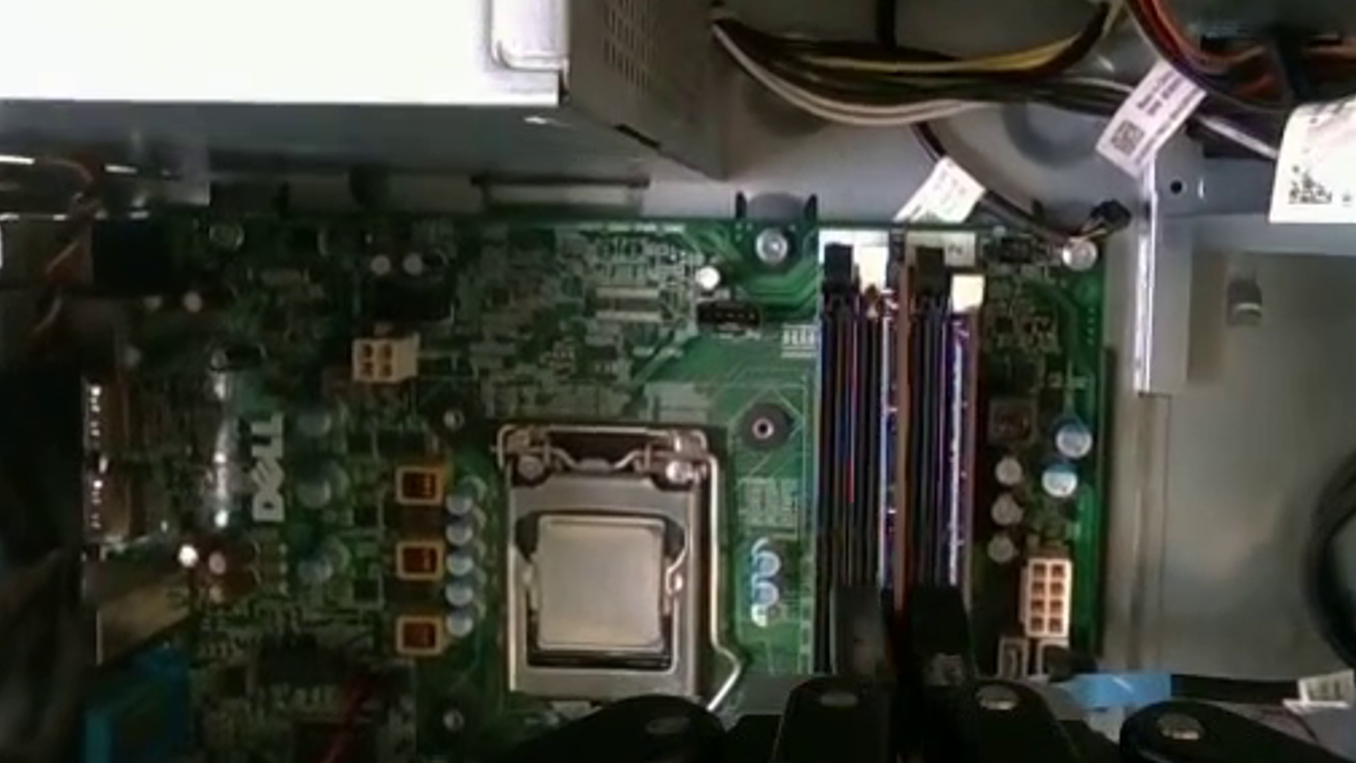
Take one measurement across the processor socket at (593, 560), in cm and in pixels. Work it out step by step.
True span ≈ 4.7 cm
Endpoints: (512, 565), (710, 554)
Span in the image = sqrt((710 - 512)^2 + (565 - 554)^2) = 198 px
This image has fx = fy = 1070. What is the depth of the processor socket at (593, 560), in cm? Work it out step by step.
Depth = focal length * true span / span in the image = 1070 * 4.7 / 198 = 25.4 cm
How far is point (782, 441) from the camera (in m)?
0.254
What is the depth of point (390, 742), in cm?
26.1
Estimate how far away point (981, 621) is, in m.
0.250
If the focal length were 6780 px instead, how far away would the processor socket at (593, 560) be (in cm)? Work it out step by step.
Depth = focal length * true span / span in the image = 6780 * 4.7 / 198 = 160.9 cm
